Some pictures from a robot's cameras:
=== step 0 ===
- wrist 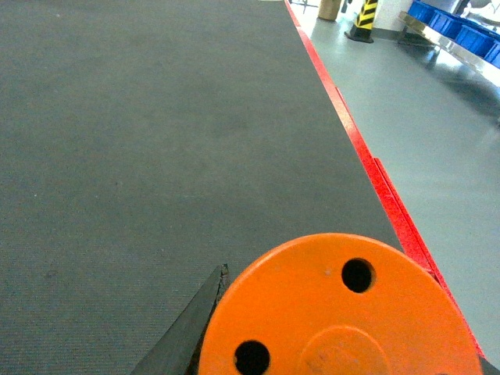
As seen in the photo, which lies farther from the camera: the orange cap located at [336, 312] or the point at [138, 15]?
The point at [138, 15].
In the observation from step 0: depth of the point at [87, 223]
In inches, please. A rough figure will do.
13 in.
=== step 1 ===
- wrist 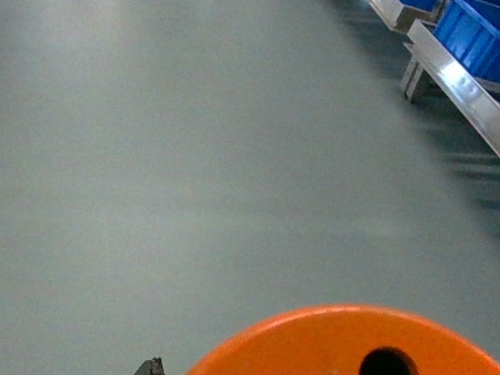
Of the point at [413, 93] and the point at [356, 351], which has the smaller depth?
The point at [356, 351].
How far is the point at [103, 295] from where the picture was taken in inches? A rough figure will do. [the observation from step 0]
11 in.
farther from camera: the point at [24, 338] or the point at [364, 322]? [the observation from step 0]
The point at [24, 338].
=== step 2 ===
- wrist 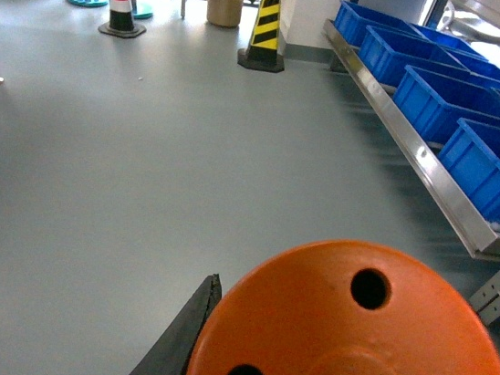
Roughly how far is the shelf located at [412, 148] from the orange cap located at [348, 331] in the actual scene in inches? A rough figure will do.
62 in.
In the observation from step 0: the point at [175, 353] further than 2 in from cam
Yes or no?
Yes.
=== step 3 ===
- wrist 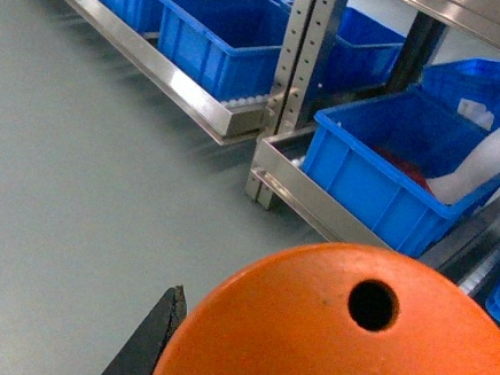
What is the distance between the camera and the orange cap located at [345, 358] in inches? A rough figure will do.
3 in.
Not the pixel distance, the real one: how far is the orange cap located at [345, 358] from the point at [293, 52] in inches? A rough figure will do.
46 in.
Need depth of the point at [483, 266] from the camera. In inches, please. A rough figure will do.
43 in.
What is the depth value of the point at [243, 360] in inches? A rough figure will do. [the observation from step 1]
3 in.
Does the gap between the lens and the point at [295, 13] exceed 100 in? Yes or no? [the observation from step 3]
No.
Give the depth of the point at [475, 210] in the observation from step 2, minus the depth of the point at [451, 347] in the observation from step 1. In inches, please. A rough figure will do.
43 in.
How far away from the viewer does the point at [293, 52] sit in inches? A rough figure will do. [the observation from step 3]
46 in.
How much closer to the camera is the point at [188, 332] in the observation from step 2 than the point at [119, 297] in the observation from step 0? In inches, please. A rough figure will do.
8 in.
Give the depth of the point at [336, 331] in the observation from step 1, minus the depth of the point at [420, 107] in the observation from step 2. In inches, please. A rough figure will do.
-58 in.
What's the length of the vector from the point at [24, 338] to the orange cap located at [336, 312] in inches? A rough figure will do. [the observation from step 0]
11 in.
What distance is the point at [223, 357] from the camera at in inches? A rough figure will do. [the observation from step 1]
3 in.
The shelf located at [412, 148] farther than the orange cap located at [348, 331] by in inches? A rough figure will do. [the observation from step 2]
56 in.
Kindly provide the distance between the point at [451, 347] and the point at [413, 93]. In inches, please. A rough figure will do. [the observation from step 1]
101 in.
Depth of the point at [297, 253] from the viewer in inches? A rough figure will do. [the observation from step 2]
3 in.
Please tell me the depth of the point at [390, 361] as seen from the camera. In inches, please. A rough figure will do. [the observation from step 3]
3 in.
